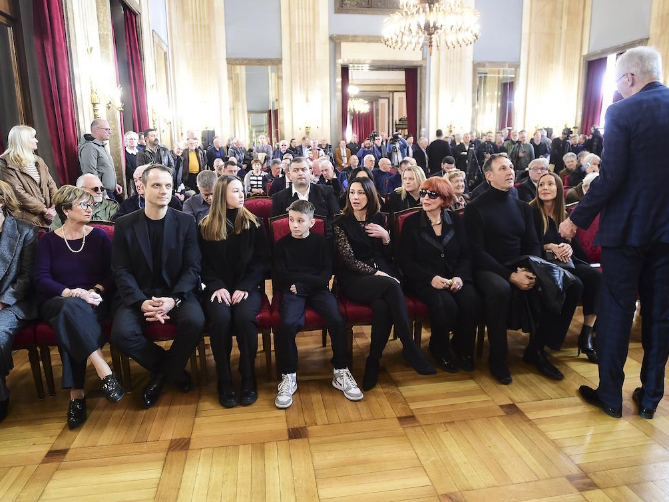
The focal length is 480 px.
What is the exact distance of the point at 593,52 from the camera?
12067 millimetres

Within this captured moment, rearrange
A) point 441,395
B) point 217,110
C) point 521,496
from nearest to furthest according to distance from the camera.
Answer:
1. point 521,496
2. point 441,395
3. point 217,110

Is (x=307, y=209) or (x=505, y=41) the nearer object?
(x=307, y=209)

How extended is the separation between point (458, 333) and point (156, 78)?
827cm

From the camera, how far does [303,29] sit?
12038 mm

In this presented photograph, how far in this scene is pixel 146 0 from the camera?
812 cm

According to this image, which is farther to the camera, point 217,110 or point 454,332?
point 217,110

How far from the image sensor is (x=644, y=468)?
2.09 metres

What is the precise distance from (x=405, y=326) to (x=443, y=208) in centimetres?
84

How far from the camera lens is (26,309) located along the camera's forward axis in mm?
2653

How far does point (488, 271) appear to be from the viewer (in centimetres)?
305

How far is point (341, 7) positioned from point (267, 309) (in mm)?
11333

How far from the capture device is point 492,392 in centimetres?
277

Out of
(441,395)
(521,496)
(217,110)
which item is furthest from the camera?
(217,110)

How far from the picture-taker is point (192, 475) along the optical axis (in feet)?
6.84

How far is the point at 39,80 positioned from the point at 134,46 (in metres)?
3.34

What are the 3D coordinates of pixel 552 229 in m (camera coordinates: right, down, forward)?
(1.48, -0.15, 3.32)

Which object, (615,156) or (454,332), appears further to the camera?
(454,332)

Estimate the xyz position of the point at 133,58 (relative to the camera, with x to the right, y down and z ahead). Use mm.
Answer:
(-3054, -2927, 7280)

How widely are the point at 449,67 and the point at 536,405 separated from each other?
1172 cm

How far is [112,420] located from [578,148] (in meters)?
11.2

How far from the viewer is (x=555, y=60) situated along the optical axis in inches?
513

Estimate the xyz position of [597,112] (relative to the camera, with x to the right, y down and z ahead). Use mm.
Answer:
(6613, -3474, 12232)
